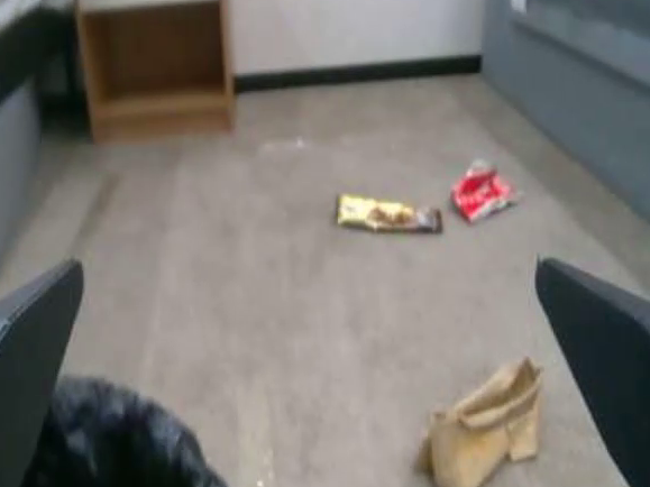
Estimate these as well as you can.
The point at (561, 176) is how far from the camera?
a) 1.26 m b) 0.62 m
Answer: a
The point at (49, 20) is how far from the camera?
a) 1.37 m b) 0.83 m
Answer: a
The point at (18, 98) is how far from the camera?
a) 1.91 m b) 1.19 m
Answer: b
